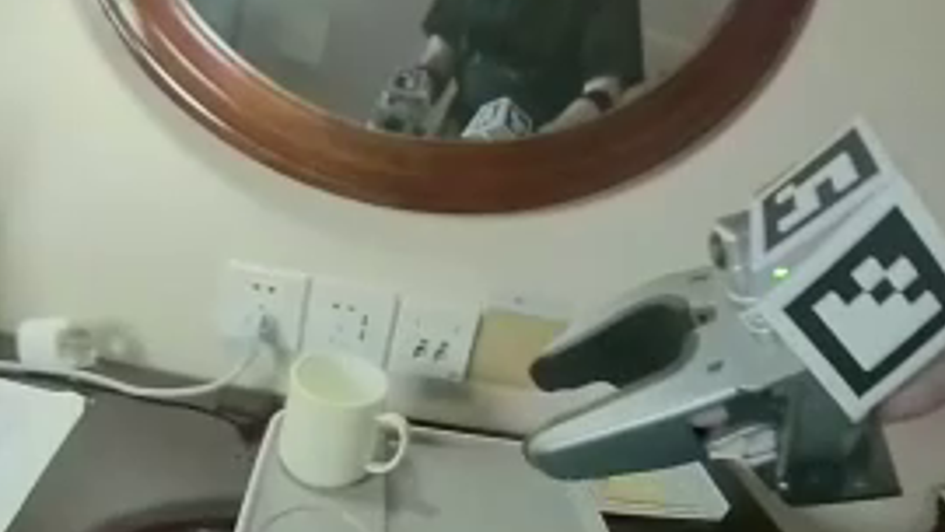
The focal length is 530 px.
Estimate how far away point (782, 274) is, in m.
0.158
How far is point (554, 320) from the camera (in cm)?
59.2
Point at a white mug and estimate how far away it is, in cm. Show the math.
Position in the image: (337, 397)
Endpoints: (344, 355), (344, 484)
Apparent span = 484 − 355 = 129 px
Real span ≈ 11.3 cm
Depth = focal length × real span ÷ apparent span = 530 × 11.3 ÷ 129 = 46.4 cm
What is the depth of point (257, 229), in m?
0.534
